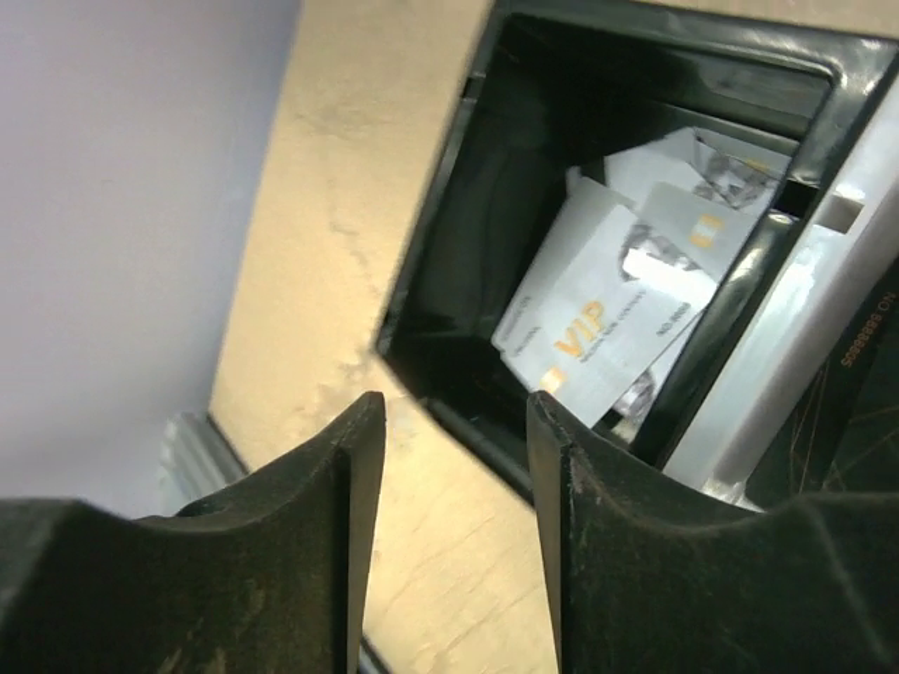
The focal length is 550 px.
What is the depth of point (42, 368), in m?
0.45
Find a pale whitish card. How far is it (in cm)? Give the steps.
Pixel: (628, 294)
Opposite edges: (557, 281), (654, 360)
Apparent size = √((654 - 557)² + (360 - 281)²) = 125 px
Actual size ≈ 5.4 cm
Distance = focal length · actual size / apparent size = 550 · 5.4 / 125 = 23.8 cm
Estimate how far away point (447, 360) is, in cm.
25.3
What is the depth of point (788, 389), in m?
0.15
